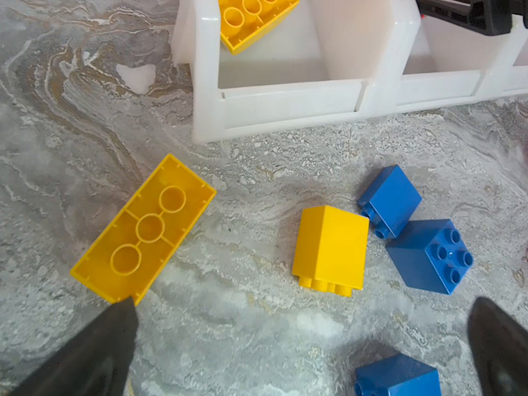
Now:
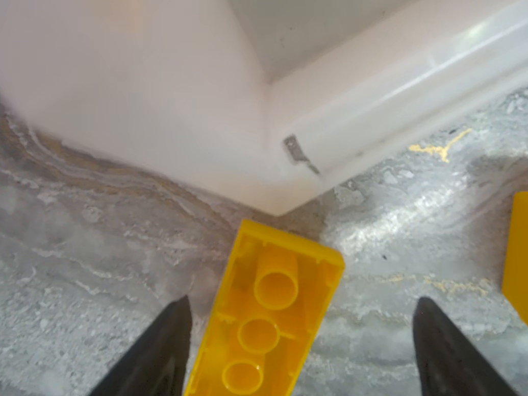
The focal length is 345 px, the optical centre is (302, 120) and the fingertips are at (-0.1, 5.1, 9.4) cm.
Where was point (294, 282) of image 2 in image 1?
[184, 196]
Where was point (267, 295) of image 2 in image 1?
[165, 201]
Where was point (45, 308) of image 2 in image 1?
out of view
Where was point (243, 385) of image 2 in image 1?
[122, 268]
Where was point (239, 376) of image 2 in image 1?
[122, 259]
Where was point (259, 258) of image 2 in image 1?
[169, 177]
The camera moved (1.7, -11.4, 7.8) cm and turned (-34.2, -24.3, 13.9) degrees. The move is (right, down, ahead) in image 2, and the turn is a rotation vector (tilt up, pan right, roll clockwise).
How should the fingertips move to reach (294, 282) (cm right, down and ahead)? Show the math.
In image 1: (184, 196)
Lens distortion: small
Corrected for the turn = (184, 196) rotated by (34.2, 24.3, -13.9) degrees = (331, -9)
Disparity in y = -9 - 282 = -291 px
Pixels from centre = -9 - 120 = -129 px
Depth = (focal length * move down - pixels from centre * move ahead) / disparity = (345 * (-11.4) - (-129) * 7.8) / (-291) = (-3933 - (-1006.2)) / (-291) = -2926.8 / (-291) = 10.1 cm
Right of the camera ~ -0.2 cm
Down from the camera ~ 4.4 cm
Offset = (right, down, depth) - fingertips = (-0.2, 4.4, 10.1) - (-0.1, 5.1, 9.4) = (-0.1, -0.7, 0.7) cm
Between the fingers? maybe
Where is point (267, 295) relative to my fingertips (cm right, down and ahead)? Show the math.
In image 1: (165, 201)
Lens distortion: small
Corrected for the turn = (165, 201) rotated by (34.2, 24.3, -13.9) degrees = (316, 0)
Disparity in y = 0 - 295 = -295 px
Pixels from centre = 0 - 120 = -120 px
Depth = (focal length * move down - pixels from centre * move ahead) / disparity = (345 * (-11.4) - (-120) * 7.8) / (-295) = (-3933 - (-936)) / (-295) = -2997 / (-295) = 10.2 cm
Right of the camera ~ -1.0 cm
Down from the camera ~ 4.8 cm
Offset = (right, down, depth) - fingertips = (-1.0, 4.8, 10.2) - (-0.1, 5.1, 9.4) = (-0.9, -0.3, 0.8) cm
Between the fingers? maybe
